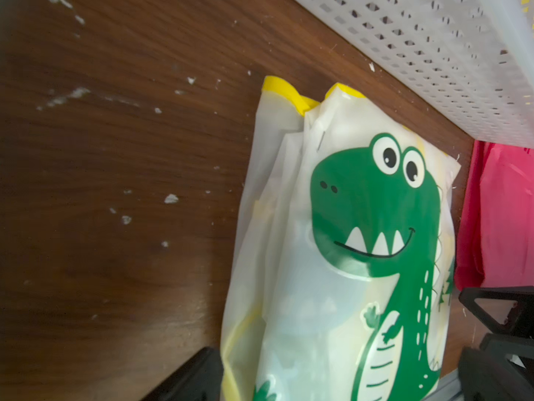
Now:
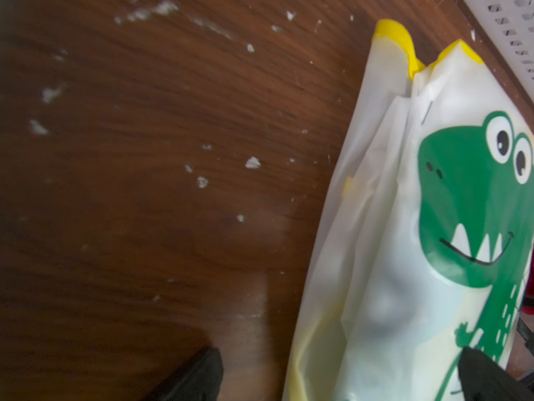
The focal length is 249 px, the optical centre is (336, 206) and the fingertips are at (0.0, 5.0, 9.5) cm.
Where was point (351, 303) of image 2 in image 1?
[266, 302]
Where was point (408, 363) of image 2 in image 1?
[322, 345]
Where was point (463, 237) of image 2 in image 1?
[358, 238]
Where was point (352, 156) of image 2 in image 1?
[256, 184]
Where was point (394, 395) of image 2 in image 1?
[312, 373]
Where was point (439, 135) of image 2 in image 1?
[333, 157]
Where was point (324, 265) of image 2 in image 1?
[240, 274]
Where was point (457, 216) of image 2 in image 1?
[352, 221]
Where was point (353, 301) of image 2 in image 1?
[267, 300]
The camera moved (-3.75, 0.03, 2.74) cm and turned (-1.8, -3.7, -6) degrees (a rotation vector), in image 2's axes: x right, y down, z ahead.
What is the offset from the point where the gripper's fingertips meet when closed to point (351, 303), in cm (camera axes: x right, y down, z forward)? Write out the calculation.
Same point in image 1: (266, 302)
Lens distortion: small
Corrected for the turn = (266, 302) rotated by (1.8, 3.7, 6) degrees = (275, 285)
Disparity in x = 275 - 351 = -76 px
Pixels from centre = 275 - 336 = -61 px
Depth = (focal length * move right - pixels from centre * move ahead) / disparity = (249 * (-3.75) - (-61) * 2.74) / (-76) = (-933.75 - (-167.14)) / (-76) = -766.61 / (-76) = 10.1 cm
Right of the camera ≈ 0.6 cm
Down from the camera ≈ 3.7 cm
From the fingertips = (right, down, depth) - fingertips = (0.6, 3.7, 10.1) - (0.0, 5.0, 9.5) = (0.6, -1.3, 0.6) cm
Between the fingers? maybe
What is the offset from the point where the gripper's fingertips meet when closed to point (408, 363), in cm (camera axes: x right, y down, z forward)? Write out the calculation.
Same point in image 1: (322, 345)
Lens distortion: small
Corrected for the turn = (322, 345) rotated by (1.8, 3.7, 6) degrees = (324, 333)
Disparity in x = 324 - 408 = -84 px
Pixels from centre = 324 - 336 = -12 px
Depth = (focal length * move right - pixels from centre * move ahead) / disparity = (249 * (-3.75) - (-12) * 2.74) / (-84) = (-933.75 - (-32.88)) / (-84) = -900.87 / (-84) = 10.7 cm
Right of the camera ≈ 3.1 cm
Down from the camera ≈ 6.3 cm
From the fingertips = (right, down, depth) - fingertips = (3.1, 6.3, 10.7) - (0.0, 5.0, 9.5) = (3.1, 1.3, 1.2) cm
Between the fingers? maybe
